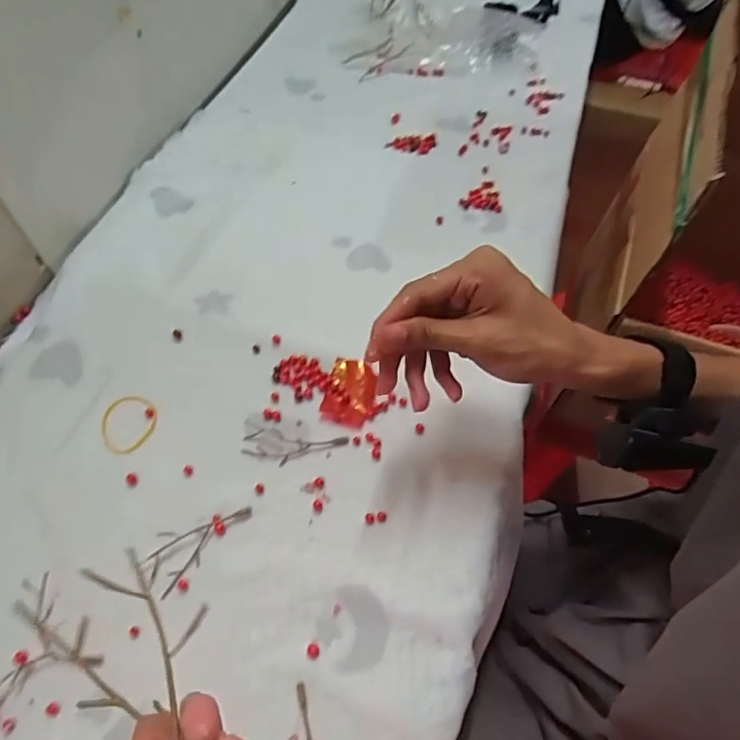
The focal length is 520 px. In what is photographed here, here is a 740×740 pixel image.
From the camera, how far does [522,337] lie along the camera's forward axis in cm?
29.3

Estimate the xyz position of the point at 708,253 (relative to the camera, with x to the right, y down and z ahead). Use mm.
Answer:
(406, -139, 650)

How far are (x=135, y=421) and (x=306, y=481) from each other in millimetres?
151

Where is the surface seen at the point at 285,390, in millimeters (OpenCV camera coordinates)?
(-71, 18, 434)

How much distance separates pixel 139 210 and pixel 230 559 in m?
0.398

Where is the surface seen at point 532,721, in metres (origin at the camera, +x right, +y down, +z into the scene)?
(0.136, 0.295, 0.429)

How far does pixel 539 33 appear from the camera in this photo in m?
0.795

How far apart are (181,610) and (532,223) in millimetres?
495

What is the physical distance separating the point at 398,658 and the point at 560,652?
0.176 metres

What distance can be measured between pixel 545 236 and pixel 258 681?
0.501m

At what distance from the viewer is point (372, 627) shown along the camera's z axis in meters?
0.332

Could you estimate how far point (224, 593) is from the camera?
1.129ft

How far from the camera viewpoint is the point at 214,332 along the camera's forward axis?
0.473 meters

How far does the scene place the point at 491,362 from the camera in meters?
0.304

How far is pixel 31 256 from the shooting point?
0.507 metres

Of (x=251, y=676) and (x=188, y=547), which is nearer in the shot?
(x=251, y=676)

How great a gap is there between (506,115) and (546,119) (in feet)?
0.170

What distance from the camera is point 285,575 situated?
1.157ft

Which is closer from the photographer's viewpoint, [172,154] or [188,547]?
[188,547]

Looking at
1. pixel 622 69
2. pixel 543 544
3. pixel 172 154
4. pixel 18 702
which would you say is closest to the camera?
pixel 18 702

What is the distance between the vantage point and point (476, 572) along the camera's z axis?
1.183 feet

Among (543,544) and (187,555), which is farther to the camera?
(543,544)

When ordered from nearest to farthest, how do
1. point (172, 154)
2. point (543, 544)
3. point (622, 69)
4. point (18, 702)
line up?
point (18, 702)
point (543, 544)
point (172, 154)
point (622, 69)
